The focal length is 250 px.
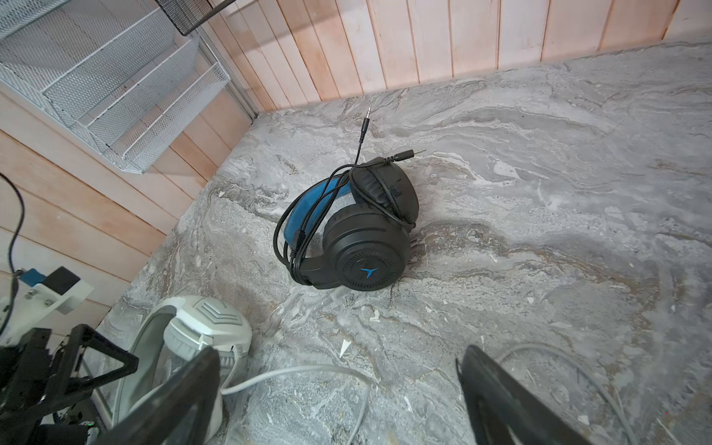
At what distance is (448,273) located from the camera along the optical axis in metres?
0.285

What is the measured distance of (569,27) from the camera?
0.389 metres

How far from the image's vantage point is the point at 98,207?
588 mm

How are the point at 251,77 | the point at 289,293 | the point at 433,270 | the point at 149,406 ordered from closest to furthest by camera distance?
the point at 149,406 < the point at 433,270 < the point at 289,293 < the point at 251,77

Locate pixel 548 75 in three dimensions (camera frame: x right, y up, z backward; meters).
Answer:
(0.323, 0.204, -0.382)

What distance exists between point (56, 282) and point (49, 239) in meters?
0.363

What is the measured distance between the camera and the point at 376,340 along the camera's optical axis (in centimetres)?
27.9

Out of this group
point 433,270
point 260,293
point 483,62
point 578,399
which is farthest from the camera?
point 483,62

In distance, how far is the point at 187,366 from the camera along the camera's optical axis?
8.1cm

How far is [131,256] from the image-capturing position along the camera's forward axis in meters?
0.647

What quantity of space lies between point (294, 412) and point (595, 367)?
278 mm

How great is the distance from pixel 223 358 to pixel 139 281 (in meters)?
0.421

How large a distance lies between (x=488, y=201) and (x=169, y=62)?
68.3 centimetres

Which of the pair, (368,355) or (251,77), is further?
(251,77)

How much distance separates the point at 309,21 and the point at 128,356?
0.655 metres

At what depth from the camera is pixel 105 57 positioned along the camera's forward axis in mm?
474

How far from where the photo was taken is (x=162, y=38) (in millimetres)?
586

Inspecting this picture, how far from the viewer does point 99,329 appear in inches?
20.66

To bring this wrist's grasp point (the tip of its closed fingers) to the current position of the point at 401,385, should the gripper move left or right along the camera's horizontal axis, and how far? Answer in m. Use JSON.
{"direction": "right", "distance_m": 0.063}

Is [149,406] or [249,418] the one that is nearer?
[149,406]

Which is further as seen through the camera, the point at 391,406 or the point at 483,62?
the point at 483,62

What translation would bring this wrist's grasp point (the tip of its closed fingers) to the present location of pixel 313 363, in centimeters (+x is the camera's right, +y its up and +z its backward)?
(-2.8, -11.1, -20.1)

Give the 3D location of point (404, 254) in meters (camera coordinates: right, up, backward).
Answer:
(0.069, -0.036, -0.260)

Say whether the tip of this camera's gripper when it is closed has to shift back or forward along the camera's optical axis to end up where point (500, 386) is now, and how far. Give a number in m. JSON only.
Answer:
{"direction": "back", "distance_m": 0.019}

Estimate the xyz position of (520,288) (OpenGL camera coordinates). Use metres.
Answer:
(0.181, -0.067, -0.248)

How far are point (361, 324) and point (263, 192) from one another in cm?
35.6

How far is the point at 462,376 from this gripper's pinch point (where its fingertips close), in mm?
52
